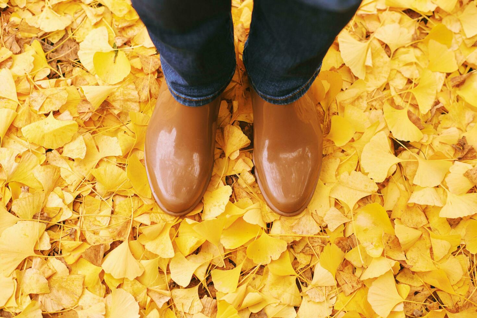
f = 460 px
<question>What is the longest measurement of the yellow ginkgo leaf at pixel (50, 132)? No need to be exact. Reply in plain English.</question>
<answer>8 cm.</answer>
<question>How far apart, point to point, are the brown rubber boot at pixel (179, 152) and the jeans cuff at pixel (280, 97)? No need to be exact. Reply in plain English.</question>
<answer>Around 16 cm, point to point.</answer>
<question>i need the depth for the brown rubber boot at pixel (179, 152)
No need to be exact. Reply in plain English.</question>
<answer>63 cm.</answer>
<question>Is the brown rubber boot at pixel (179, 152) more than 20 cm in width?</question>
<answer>no</answer>
